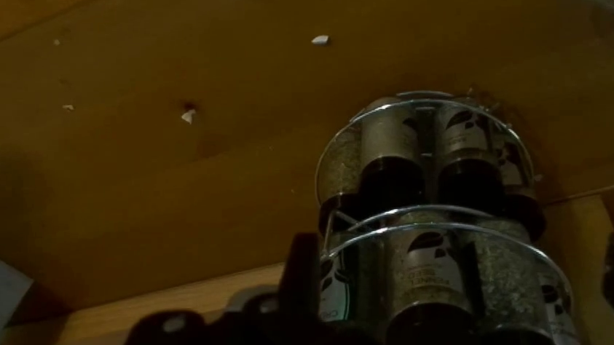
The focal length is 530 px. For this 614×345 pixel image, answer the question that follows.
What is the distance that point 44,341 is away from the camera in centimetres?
67.1

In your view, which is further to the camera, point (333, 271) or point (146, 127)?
point (146, 127)

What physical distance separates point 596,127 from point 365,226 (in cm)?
24.0

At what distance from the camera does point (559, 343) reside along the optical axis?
26.8 centimetres

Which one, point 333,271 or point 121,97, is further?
point 121,97

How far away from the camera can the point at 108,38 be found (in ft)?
1.42

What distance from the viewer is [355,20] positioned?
39.1cm

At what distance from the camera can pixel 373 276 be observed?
277 millimetres

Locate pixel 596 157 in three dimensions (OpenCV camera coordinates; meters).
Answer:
(0.245, -0.013, 0.430)

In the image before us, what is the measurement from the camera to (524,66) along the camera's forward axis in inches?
15.37

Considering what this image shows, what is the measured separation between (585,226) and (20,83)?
487 millimetres

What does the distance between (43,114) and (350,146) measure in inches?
11.08

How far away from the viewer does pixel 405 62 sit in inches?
15.95

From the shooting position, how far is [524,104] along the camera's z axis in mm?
410

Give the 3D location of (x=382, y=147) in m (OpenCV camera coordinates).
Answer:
(0.050, -0.016, 0.344)

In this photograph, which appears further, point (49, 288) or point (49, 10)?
point (49, 288)

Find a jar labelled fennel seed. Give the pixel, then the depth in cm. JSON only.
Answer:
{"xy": [430, 270], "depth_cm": 25.1}

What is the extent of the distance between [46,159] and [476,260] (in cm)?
41.8
